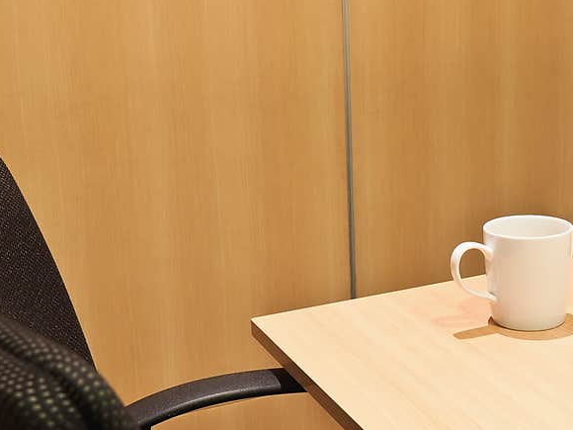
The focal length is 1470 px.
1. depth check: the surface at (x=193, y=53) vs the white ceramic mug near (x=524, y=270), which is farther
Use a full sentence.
Depth comparison of the surface at (x=193, y=53) and the white ceramic mug near (x=524, y=270): the farther is the surface at (x=193, y=53).
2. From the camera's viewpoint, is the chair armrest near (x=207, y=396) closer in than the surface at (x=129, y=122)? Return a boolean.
true
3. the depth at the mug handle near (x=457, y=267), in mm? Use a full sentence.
The range from the camera to the mug handle near (x=457, y=267) is 1401 millimetres.
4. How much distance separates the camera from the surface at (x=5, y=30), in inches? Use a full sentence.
The z-distance from the camera to the surface at (x=5, y=30) is 71.8 inches.
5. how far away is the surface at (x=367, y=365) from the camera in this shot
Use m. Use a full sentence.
The estimated depth of the surface at (x=367, y=365) from the camera is 1.350 metres.
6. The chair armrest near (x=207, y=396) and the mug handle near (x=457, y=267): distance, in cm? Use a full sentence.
The direct distance between the chair armrest near (x=207, y=396) and the mug handle near (x=457, y=267) works out to 27.0 centimetres.
